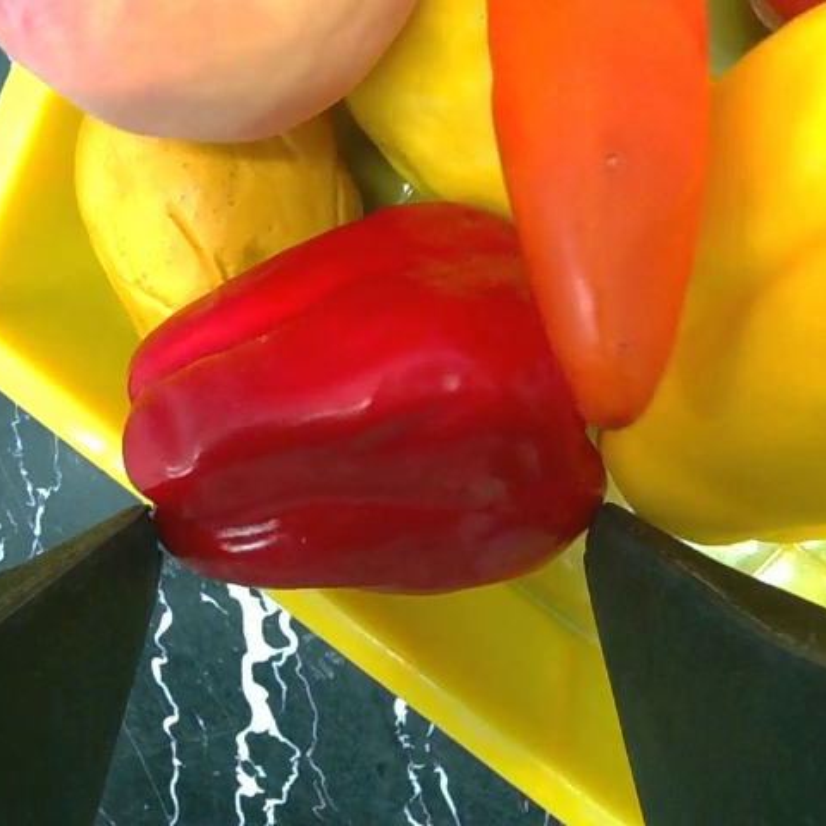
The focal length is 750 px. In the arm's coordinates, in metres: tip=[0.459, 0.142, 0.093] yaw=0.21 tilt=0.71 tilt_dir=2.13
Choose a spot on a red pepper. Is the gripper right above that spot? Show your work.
Red pepper: at (360, 455)
Going straight down, the gripper lands at: (370, 516)
Offset right in the picture: about 0.006 m
Offset up in the picture: about 0.019 m
Picture right, in the arm's axes = (cos(yaw), sin(yaw)) = (cos(0.21), sin(0.21)) = (0.978, 0.208)
Picture up, in the arm's axes = (-sin(yaw), cos(yaw)) = (-0.208, 0.978)
Move = offset right * picture right + offset up * picture up = 0.006 * (0.978, 0.208) + 0.019 * (-0.208, 0.978) = (0.002, 0.020) m
Goal = tip + move = (0.459, 0.142) + (0.002, 0.020) = (0.461, 0.162) m
Distance to move = sqrt(0.002^2 + 0.020^2) = 0.02010 m
Lined up (within 0.02 m)? 0.02010 >= 0.02, so no
